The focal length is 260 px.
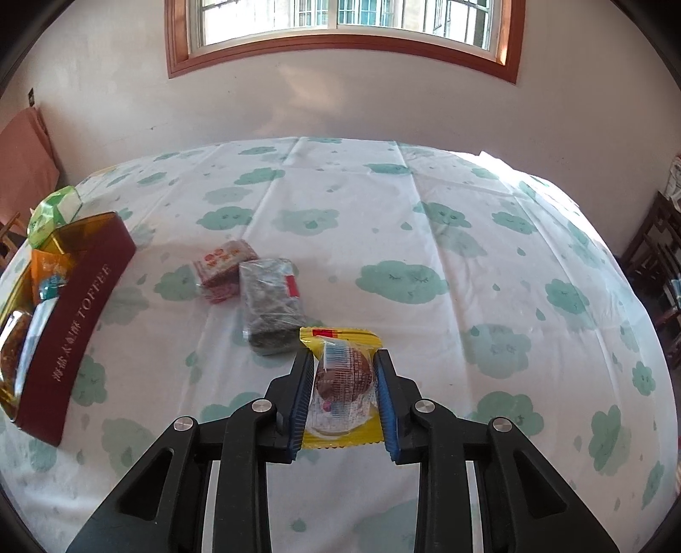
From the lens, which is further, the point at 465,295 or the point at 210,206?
the point at 210,206

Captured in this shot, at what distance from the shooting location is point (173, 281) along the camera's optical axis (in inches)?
7.63

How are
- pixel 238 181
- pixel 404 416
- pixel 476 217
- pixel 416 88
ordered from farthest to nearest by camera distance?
pixel 416 88
pixel 238 181
pixel 476 217
pixel 404 416

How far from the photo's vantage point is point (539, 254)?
23.5 cm

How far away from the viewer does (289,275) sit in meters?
0.165

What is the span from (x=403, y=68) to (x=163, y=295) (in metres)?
1.084

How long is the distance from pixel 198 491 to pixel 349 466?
8.7 cm

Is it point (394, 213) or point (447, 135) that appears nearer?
point (394, 213)

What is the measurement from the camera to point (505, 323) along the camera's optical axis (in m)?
0.175

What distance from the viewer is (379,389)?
0.099 metres

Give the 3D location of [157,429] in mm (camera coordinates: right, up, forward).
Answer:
(-115, -88, 116)

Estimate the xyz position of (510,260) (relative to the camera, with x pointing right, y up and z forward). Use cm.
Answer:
(17.1, 2.8, 22.4)

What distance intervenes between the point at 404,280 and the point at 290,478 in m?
0.160

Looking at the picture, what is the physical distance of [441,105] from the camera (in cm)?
81.4

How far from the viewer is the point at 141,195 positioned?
12.09 inches

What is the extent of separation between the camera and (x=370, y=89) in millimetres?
812

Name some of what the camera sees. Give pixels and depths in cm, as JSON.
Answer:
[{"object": "tablecloth", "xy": [468, 238], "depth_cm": 24.2}, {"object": "grey block", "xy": [270, 304], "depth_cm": 14.9}, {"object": "red-and-white packet", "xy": [226, 268], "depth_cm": 17.2}, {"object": "yellow-edged snack packet", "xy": [341, 383], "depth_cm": 10.1}]

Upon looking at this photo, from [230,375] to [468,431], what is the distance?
135 mm
